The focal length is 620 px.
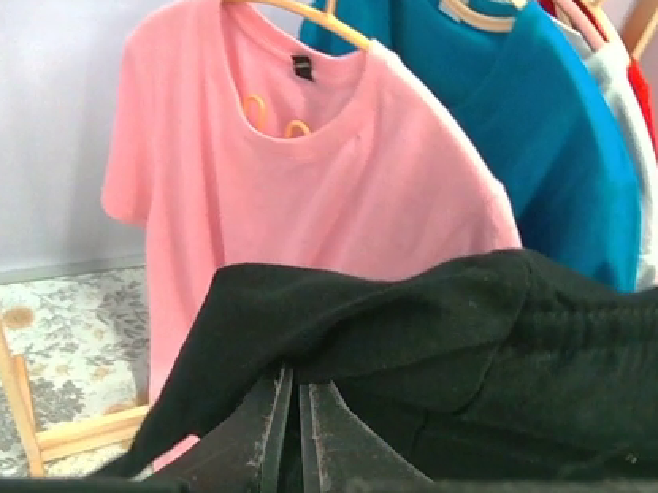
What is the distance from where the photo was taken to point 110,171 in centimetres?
64.9

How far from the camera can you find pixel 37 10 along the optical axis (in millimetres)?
640

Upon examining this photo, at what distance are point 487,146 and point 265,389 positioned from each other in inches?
15.04

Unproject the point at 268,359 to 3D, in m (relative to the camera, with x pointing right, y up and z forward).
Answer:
(-0.013, -0.024, 0.131)

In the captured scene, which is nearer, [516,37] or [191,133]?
[516,37]

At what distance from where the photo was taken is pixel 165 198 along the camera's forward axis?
23.84 inches

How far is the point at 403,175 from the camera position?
43.0 centimetres

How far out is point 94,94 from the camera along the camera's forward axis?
2.373ft

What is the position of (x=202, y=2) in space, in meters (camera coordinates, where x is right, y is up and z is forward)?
(-0.099, 0.189, 0.490)

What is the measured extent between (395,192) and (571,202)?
0.116 m

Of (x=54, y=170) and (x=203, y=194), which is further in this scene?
(x=54, y=170)

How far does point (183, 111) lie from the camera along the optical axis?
0.540 metres

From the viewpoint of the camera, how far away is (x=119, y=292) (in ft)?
2.775

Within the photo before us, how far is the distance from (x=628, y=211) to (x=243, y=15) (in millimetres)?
312

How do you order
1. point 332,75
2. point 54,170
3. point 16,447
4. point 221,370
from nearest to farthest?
point 221,370, point 332,75, point 16,447, point 54,170

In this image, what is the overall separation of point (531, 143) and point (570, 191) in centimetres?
4.3

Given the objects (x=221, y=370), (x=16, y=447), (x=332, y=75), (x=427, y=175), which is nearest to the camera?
(x=221, y=370)

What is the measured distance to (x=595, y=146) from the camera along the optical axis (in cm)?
39.9

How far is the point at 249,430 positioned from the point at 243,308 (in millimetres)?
48

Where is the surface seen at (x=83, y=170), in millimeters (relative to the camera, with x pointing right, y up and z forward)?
(-316, 97, 787)

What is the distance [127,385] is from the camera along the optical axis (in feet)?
2.423

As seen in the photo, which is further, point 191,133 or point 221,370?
point 191,133
